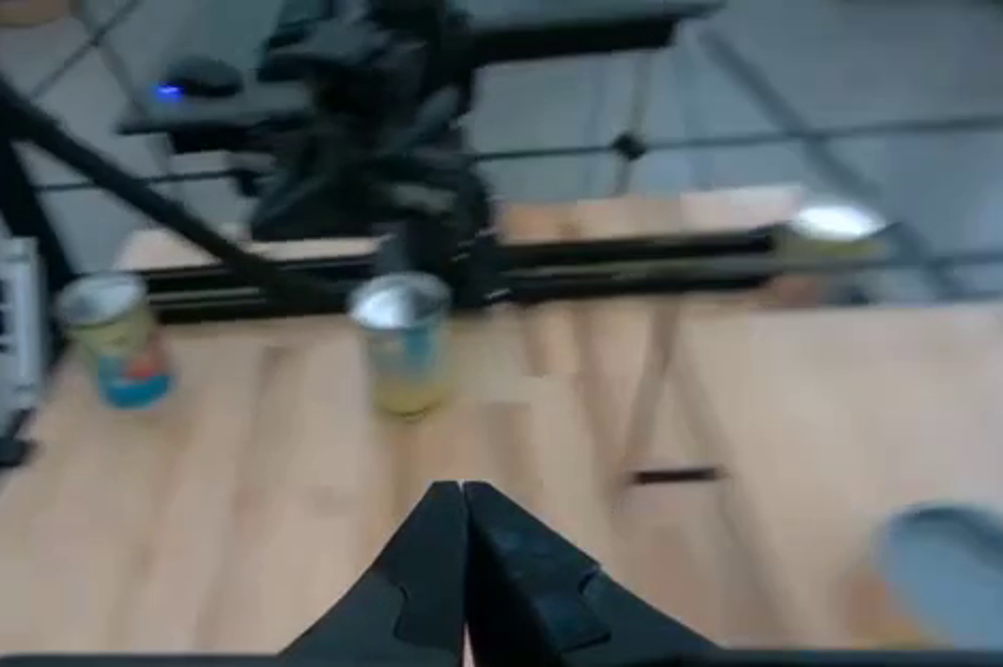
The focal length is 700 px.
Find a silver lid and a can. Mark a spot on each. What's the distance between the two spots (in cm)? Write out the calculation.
Silver lid: pixel (398, 300), depth ≈ 51.4 cm
Can: pixel (103, 313), depth ≈ 54.0 cm
Gap in the image plane ≈ 23.0 cm
Depth gap = 54.0 - 51.4 = 2.6 cm
Total distance = sqrt(gap in the image plane^2 + depth gap^2) = sqrt(23.0^2 + 2.6^2) = 23.1 cm
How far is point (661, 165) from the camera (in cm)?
253.3
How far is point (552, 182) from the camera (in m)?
2.486
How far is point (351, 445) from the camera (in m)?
0.547
